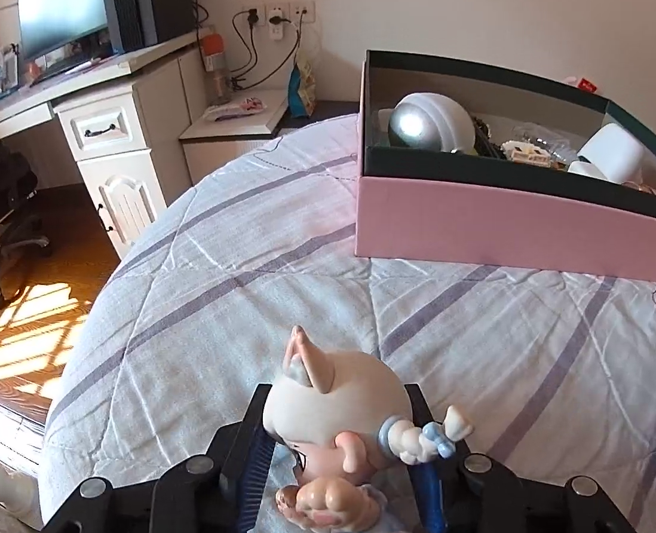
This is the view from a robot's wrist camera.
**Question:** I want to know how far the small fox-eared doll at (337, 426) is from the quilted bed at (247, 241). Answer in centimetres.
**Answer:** 12.8 cm

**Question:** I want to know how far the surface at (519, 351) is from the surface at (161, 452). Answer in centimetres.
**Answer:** 14.8 cm

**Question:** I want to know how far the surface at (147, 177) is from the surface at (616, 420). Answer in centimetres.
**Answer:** 109.5 cm

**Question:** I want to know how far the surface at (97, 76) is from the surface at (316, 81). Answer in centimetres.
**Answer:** 75.9 cm

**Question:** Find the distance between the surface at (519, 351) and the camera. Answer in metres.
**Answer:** 0.139 m

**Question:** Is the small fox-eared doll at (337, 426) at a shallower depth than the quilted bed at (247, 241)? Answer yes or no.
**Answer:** yes

